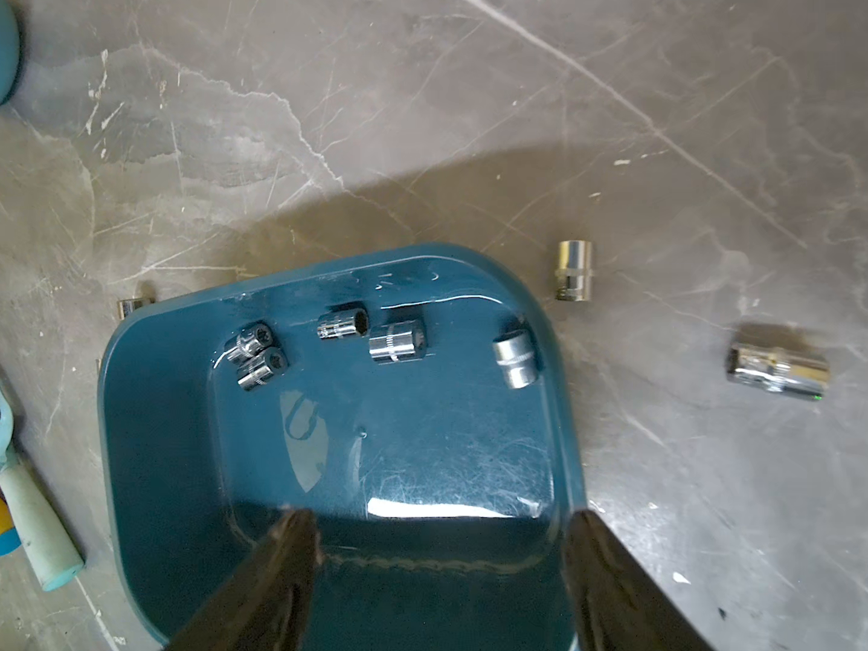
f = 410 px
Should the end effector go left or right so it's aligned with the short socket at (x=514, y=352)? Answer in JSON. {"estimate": "right"}
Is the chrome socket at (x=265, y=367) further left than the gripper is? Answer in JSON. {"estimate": true}
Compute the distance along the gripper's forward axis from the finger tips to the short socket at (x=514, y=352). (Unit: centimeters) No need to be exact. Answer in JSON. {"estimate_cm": 10}
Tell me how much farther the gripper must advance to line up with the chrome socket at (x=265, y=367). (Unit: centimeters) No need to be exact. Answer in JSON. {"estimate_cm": 14}
